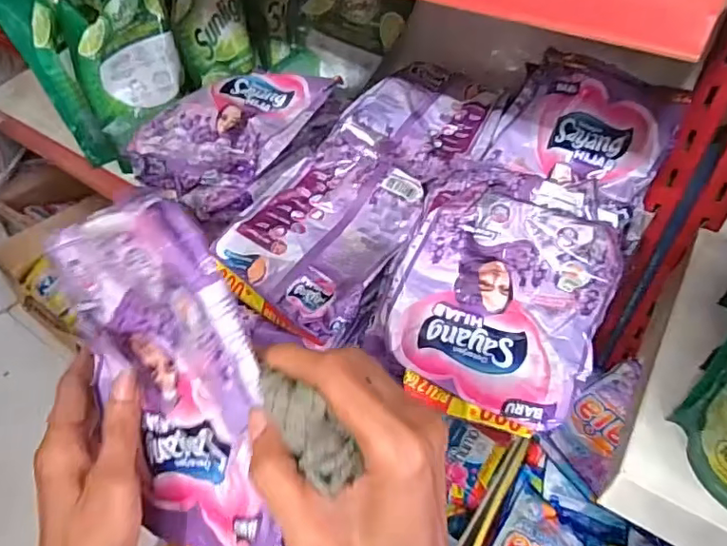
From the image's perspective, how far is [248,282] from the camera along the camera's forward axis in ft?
1.424

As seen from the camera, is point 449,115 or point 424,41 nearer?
point 449,115

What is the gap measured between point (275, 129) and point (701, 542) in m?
0.476

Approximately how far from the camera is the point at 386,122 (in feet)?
1.767

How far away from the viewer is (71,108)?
58.8 cm

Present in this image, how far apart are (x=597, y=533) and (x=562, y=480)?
0.195 feet

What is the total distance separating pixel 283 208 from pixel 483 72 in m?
0.359

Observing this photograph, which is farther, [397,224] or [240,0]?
[240,0]

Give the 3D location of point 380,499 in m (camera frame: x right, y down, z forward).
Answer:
(0.006, 0.082, 0.197)

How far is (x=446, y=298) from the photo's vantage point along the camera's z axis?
0.404 metres

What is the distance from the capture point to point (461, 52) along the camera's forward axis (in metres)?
0.676

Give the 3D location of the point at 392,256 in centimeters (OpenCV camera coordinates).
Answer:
(2.3, -1.3, 43.5)

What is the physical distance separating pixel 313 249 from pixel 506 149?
0.716 ft

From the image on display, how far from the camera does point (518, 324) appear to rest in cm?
38.9

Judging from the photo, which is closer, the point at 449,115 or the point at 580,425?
the point at 449,115

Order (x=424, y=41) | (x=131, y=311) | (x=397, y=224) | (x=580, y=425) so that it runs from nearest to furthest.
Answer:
(x=131, y=311)
(x=397, y=224)
(x=580, y=425)
(x=424, y=41)

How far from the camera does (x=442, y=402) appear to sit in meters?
0.368

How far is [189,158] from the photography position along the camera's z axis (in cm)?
50.8

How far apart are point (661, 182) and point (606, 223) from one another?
0.527 feet

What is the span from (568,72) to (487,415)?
0.333 metres

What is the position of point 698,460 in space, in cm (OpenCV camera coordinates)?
(22.2, 12.4, 35.8)

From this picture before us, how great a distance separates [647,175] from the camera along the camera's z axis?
46.4 cm

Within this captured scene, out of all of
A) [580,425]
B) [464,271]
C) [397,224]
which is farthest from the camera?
[580,425]
